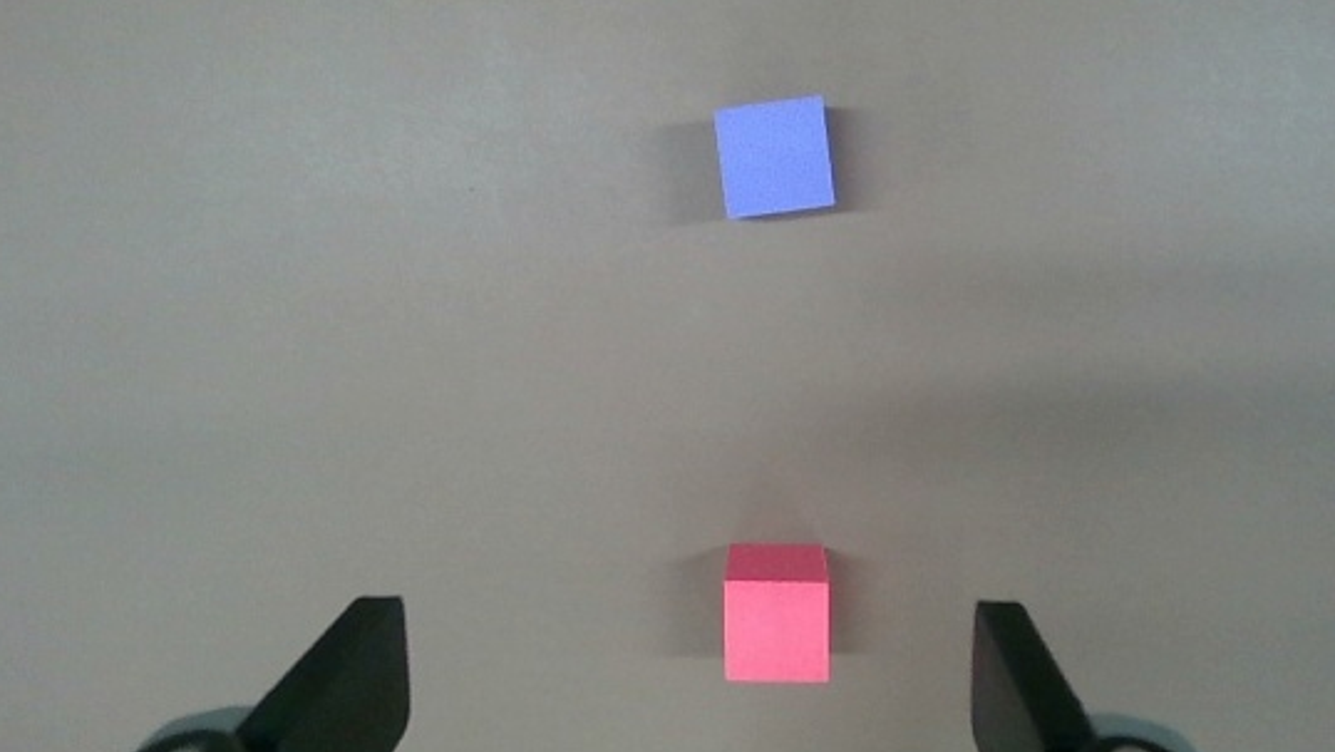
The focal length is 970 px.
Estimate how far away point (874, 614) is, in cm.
61.5
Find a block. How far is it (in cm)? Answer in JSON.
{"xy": [777, 581], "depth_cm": 55.7}
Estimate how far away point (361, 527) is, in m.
0.62
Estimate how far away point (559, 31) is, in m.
0.58
